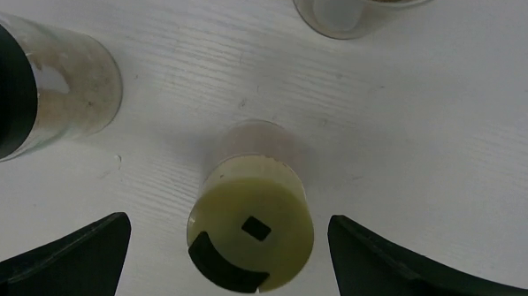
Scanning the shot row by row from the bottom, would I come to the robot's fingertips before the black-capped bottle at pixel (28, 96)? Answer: Yes.
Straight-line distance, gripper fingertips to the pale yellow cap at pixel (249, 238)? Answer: Approximately 2.7 centimetres.
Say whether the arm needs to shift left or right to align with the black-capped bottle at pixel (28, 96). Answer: Left.
